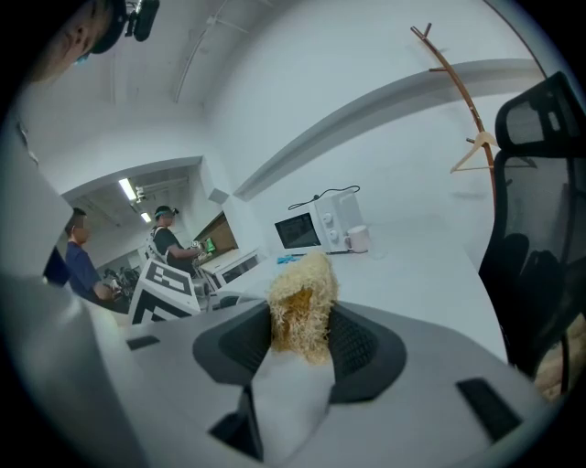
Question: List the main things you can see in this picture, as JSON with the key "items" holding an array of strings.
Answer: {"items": ["gripper jaws", "fuzzy yellowish object", "microwave", "black cable", "pale cup", "white table", "black mesh chair", "wooden coat rack", "clothes hanger", "black-and-white marker panel", "people", "ceiling light"]}

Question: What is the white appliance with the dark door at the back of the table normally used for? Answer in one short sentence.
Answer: It is a microwave, normally used for heating food and drinks.

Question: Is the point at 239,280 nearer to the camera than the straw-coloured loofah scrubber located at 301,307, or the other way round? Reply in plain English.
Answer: That would be the straw-coloured loofah scrubber located at 301,307.

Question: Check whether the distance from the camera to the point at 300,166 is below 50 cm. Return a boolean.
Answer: False

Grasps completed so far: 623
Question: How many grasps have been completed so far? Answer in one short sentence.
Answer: So far, 623 grasps have been completed.

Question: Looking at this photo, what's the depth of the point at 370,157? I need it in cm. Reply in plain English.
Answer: Looks like 75.2 cm.

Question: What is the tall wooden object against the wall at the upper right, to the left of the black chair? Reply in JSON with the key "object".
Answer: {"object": "coat rack"}

